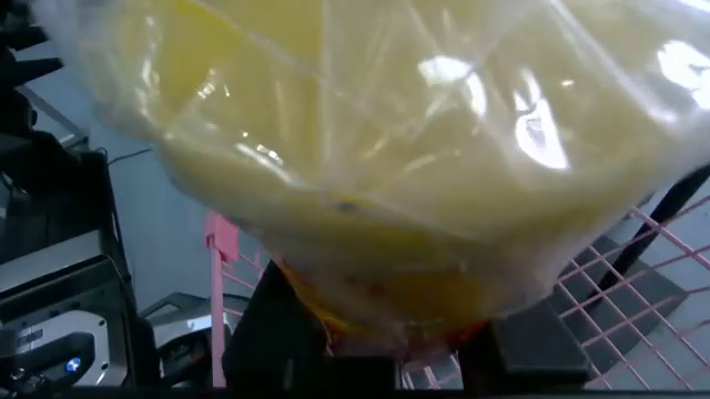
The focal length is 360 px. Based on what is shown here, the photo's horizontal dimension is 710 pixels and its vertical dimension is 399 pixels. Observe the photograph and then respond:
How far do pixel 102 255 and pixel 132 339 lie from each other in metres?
0.124

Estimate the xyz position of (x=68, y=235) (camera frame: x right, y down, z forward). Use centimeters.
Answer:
(-39.9, 5.2, 50.0)

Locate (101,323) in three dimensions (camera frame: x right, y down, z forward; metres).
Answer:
(-0.311, 0.154, 0.442)

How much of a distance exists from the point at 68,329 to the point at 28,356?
0.044 meters

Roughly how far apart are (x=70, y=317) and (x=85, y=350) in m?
0.046

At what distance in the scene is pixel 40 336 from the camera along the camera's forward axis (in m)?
0.427

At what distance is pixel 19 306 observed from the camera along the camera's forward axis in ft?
1.467

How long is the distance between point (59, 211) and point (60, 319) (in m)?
0.171

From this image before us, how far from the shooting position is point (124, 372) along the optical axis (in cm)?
41.2

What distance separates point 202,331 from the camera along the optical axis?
73.0 centimetres

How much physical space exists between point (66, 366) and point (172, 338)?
30.1cm

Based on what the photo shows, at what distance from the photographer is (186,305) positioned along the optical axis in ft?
2.528

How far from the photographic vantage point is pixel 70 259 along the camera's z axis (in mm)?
474

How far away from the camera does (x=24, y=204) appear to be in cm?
52.6

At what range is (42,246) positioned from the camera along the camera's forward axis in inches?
19.15

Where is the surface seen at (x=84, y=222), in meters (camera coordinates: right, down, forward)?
(-0.387, 0.035, 0.515)

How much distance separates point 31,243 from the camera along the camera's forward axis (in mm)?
489
